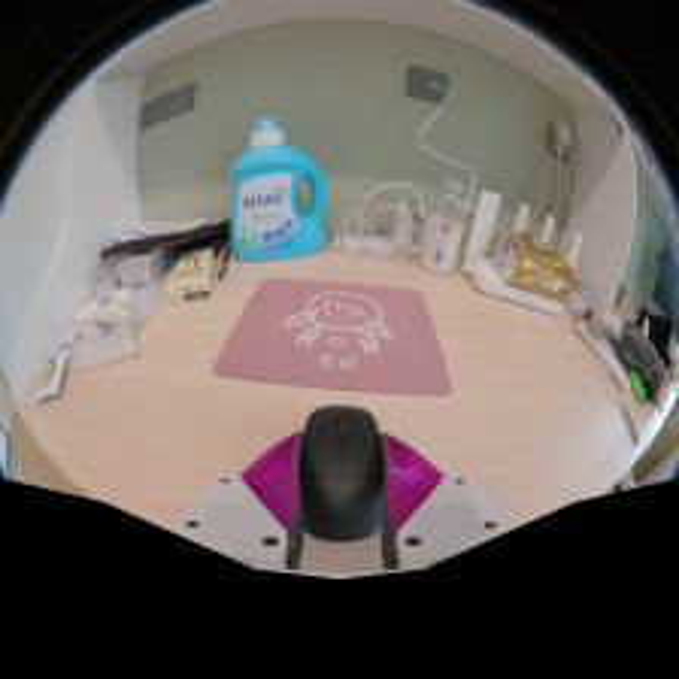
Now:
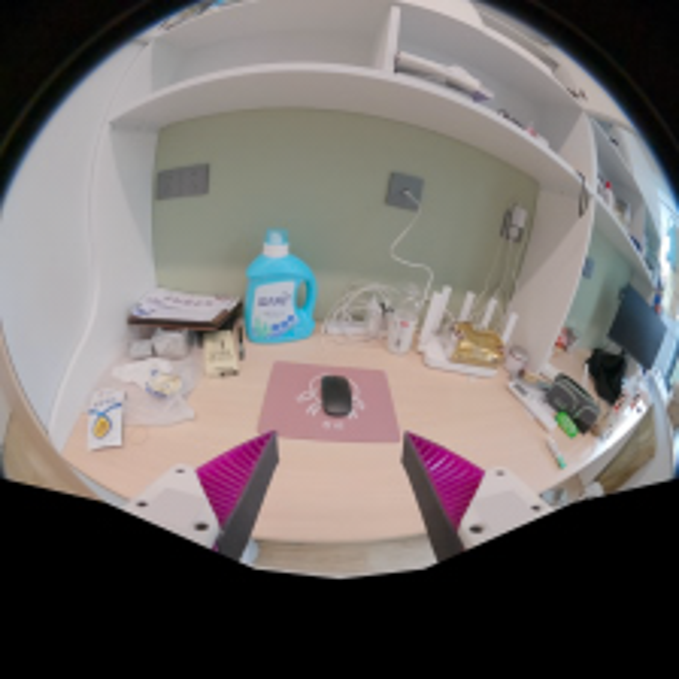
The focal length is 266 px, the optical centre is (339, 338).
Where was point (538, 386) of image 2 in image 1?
[605, 335]
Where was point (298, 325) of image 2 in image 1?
[300, 234]
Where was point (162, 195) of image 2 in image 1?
[146, 125]
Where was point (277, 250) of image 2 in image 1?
[268, 137]
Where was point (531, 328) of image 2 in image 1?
[593, 262]
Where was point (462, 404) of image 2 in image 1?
[531, 343]
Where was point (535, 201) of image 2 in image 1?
[574, 125]
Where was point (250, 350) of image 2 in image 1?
[233, 269]
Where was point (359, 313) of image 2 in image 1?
[383, 224]
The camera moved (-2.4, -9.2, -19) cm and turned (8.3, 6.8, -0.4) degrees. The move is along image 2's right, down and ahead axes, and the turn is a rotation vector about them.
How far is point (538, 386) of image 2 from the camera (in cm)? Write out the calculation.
Same point in image 1: (605, 335)
Lens distortion: too large to triangulate
Depth ≈ 61.6 cm
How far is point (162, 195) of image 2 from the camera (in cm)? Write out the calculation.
Same point in image 1: (146, 125)
Lens distortion: too large to triangulate
Depth ≈ 53.2 cm
